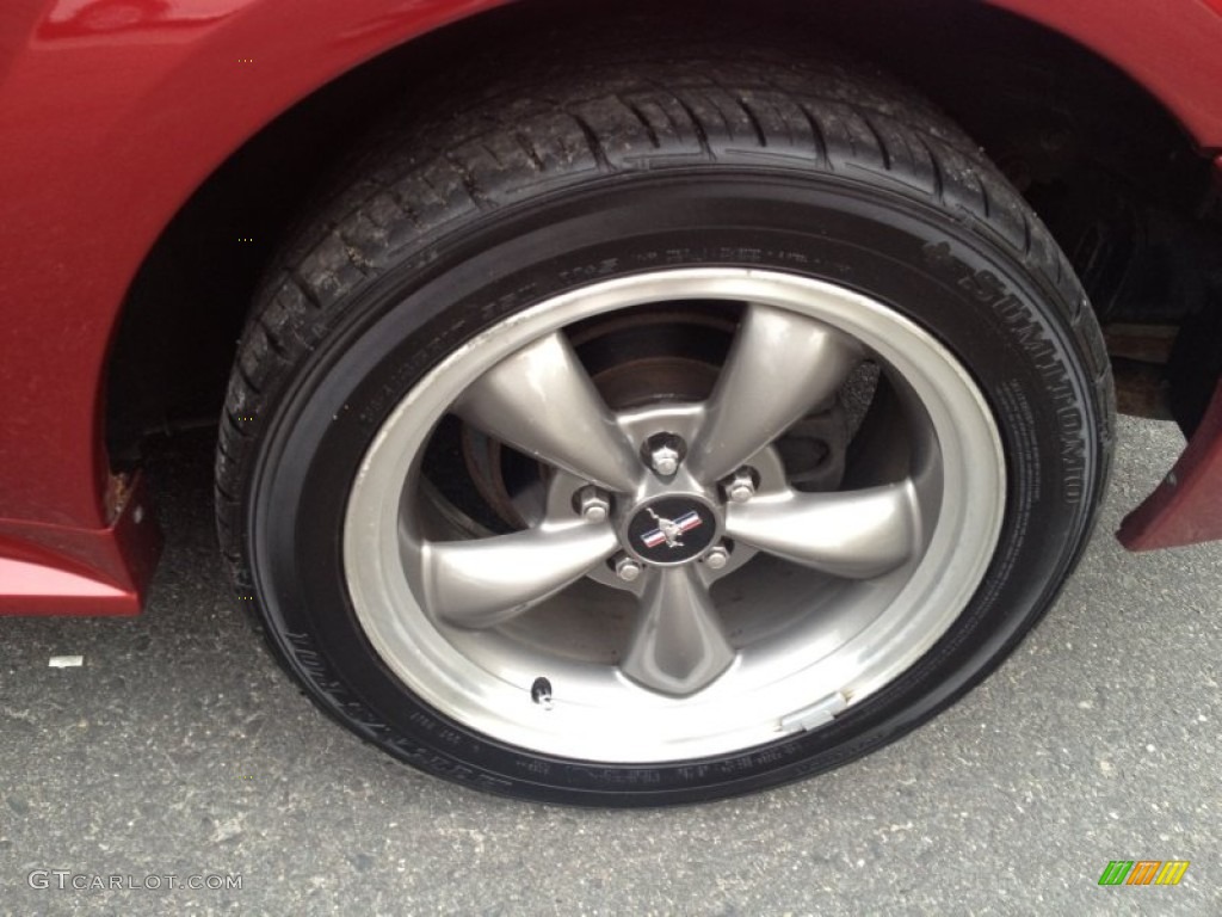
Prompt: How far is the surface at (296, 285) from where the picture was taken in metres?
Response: 1.06 m

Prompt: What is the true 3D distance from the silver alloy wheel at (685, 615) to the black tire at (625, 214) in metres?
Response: 0.37 m

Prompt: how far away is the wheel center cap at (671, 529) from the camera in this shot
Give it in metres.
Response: 1.22 m

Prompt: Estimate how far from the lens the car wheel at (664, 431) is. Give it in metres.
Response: 1.20 m

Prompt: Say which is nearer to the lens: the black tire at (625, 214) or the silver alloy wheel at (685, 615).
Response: the black tire

